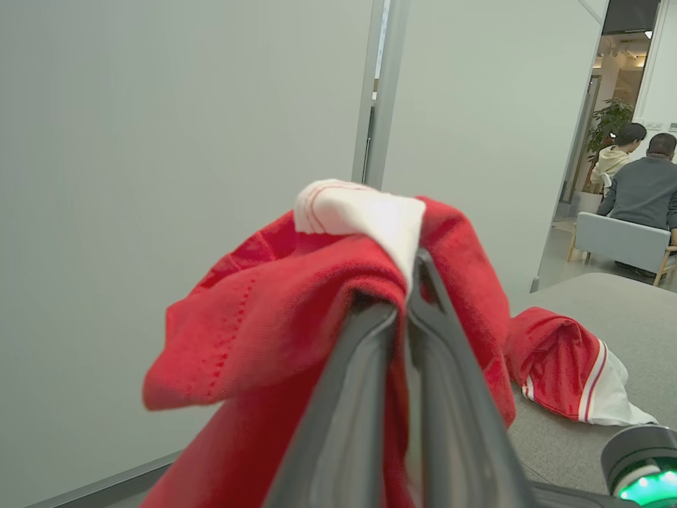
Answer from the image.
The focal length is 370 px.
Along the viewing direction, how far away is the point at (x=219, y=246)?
approx. 0.636m
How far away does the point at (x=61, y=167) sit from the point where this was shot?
approx. 0.484m
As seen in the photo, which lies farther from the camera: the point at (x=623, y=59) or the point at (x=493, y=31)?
the point at (x=623, y=59)
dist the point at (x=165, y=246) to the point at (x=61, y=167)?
approx. 0.161m
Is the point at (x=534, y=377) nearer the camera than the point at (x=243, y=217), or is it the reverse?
the point at (x=534, y=377)
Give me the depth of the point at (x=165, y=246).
approx. 0.588m
